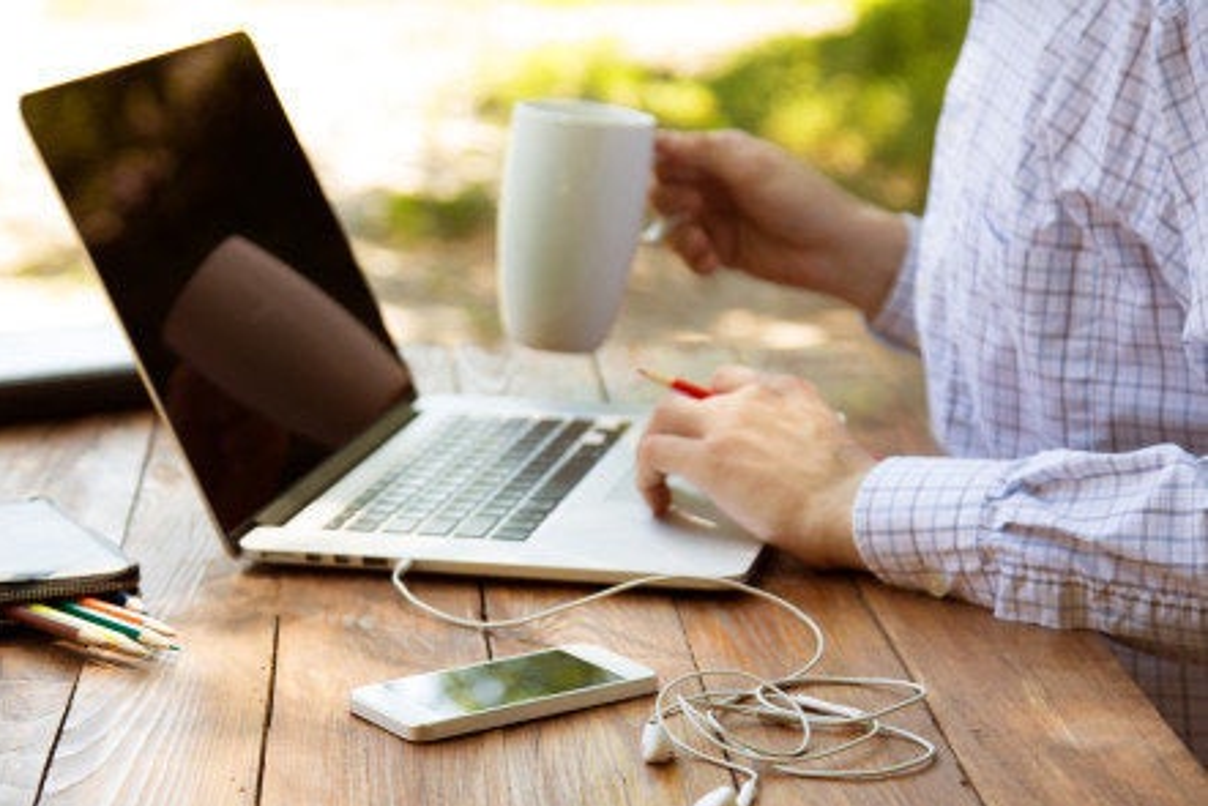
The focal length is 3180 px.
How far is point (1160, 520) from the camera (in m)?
1.324
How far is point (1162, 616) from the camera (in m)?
1.338
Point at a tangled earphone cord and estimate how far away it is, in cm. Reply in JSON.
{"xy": [742, 703], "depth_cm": 125.2}
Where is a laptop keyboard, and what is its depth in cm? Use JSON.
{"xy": [482, 476], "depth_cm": 150.9}
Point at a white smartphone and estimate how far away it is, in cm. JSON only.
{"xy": [501, 692], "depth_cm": 124.1}
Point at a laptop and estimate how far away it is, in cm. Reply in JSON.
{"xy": [323, 356], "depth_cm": 158.0}
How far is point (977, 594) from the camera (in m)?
1.361
